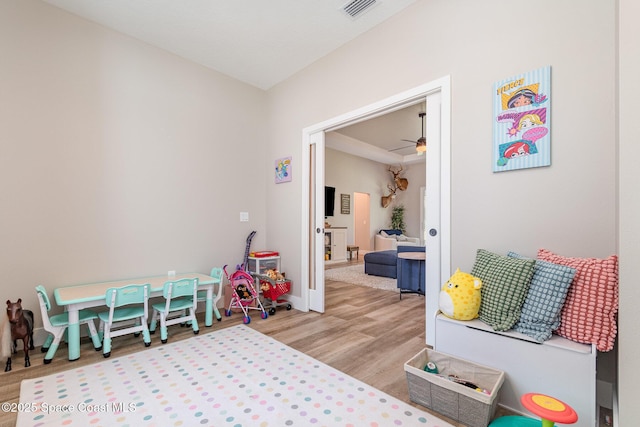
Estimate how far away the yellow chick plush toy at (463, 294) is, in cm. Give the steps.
Opposite edges: (459, 268), (459, 320)
Actual size ≈ 32.5 cm
Apparent size = 320 - 268 = 52 px
Focal length ≈ 290 px
Distance from the camera = focal length * actual size / apparent size = 290 * 32.5 / 52 = 181.2 cm
